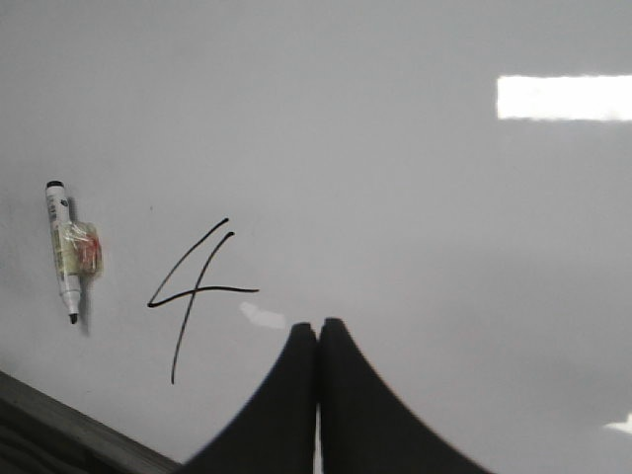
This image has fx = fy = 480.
The spot at pixel <611, 196> nearer to the lens than the spot at pixel <107, 444>?
Options: Yes | No
Yes
Estimate the camera's range to the spot at pixel <31, 257>.
Options: 47cm | 94cm
47cm
How far away from the viewer does the spot at pixel <31, 87> sit?
Options: 89cm | 53cm
53cm
Between the spot at pixel <611, 196> and the spot at pixel <72, 351>, how far is it?
Options: 362cm | 85cm | 176cm | 41cm
41cm
Estimate depth: the spot at pixel <130, 237>.
Options: 41cm | 85cm
41cm
From the camera, how far is the spot at pixel <72, 351>?
Options: 41cm | 63cm | 27cm
41cm
The spot at pixel <226, 263> is how far from the camera?
Options: 36cm | 24cm
36cm
